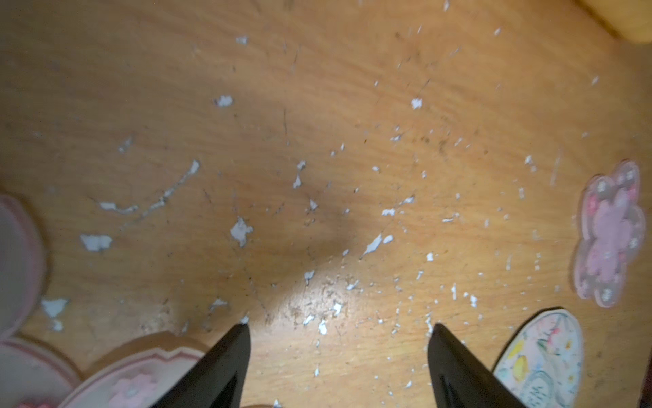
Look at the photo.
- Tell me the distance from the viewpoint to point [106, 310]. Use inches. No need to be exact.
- 4 inches
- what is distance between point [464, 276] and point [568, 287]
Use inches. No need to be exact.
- 6 inches
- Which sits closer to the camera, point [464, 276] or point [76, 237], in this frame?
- point [76, 237]
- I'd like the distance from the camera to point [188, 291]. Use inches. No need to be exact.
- 4 inches
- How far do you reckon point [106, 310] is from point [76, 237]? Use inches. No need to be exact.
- 1 inch
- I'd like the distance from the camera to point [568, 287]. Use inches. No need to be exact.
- 9 inches
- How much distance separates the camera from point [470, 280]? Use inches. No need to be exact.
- 7 inches
